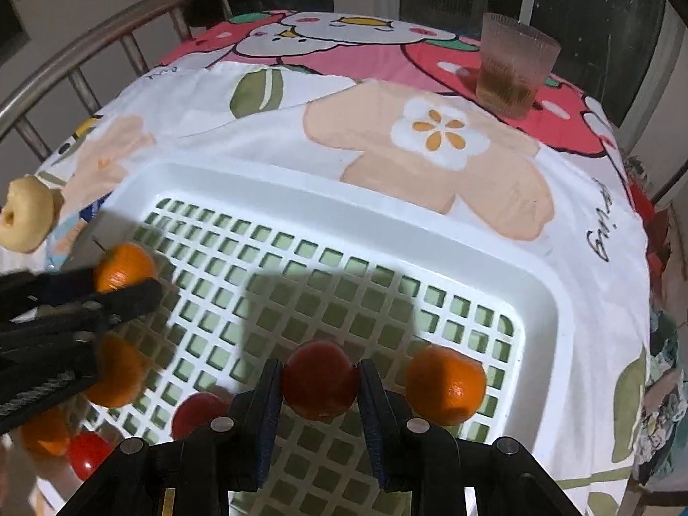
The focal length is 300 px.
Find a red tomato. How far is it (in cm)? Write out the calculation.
Position in the image: (320, 380)
Edge pixels: (319, 340), (319, 421)
Size in the image = 421 - 340 = 81 px
True size ≈ 3.1 cm
Distance = focal length * true size / size in the image = 300 * 3.1 / 81 = 11.5 cm
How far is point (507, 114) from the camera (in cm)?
24.3
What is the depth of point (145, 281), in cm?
14.1
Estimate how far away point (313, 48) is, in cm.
34.3
